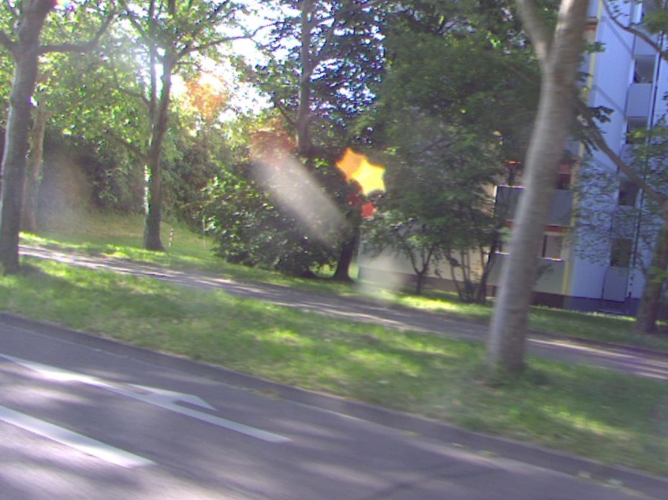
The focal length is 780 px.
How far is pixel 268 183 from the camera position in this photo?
85.8 feet

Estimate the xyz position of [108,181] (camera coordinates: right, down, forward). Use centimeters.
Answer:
(-1252, -371, 4759)

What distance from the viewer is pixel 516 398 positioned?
8.64 m

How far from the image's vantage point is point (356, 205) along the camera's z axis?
80.6 feet

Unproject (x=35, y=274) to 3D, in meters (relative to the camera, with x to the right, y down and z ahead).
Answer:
(-6.16, 0.52, 17.77)

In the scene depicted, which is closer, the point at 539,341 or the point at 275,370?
the point at 275,370

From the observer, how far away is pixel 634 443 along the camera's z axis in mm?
7016

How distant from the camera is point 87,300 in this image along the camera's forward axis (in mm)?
14990

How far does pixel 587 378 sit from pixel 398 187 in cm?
1284

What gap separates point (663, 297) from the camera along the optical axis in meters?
17.3

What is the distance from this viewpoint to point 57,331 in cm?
1209

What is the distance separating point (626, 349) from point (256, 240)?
587 inches

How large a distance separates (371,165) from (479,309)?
630 centimetres

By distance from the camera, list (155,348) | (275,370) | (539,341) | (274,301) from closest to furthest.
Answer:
(275,370)
(155,348)
(539,341)
(274,301)

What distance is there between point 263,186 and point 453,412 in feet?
61.7

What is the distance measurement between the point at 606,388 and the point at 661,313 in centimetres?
1103

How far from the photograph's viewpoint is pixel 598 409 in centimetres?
821

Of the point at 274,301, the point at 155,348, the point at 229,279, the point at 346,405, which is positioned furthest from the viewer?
the point at 229,279

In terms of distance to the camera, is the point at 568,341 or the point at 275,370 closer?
the point at 275,370

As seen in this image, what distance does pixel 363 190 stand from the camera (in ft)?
77.7

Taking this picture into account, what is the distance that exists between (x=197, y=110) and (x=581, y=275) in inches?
745

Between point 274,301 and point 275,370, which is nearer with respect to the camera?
point 275,370

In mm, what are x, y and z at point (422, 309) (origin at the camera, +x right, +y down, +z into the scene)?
(2144, 1394, 18687)
